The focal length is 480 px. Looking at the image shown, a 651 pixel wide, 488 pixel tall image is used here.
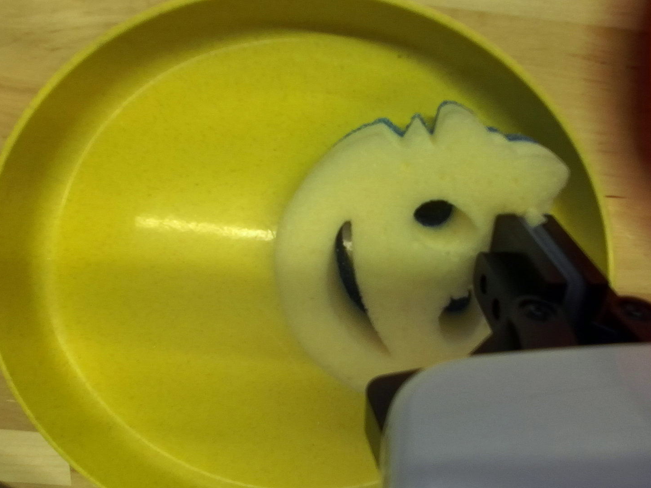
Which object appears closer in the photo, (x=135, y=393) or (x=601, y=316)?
(x=601, y=316)

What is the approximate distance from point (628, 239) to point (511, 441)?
0.590ft

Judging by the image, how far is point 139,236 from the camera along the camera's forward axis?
203mm

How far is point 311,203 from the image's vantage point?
0.525 feet

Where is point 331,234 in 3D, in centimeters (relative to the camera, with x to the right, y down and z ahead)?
(0.2, -0.3, 16.2)

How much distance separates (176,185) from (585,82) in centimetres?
16.6

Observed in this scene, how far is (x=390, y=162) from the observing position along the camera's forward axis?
0.150 metres

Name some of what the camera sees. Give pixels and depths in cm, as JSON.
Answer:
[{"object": "sponge", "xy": [377, 199], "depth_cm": 15.4}]

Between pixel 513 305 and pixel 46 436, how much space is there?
0.638 feet

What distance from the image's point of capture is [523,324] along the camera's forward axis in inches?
4.14

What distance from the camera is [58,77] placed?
0.161 meters

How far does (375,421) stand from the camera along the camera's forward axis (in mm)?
95

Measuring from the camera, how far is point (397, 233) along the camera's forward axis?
157mm

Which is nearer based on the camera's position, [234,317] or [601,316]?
[601,316]

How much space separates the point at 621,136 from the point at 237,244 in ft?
0.535

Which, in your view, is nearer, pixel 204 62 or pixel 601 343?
pixel 601 343

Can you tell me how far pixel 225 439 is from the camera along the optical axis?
236 millimetres

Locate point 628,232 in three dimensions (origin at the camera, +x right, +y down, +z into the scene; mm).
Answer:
(131, -5, 206)
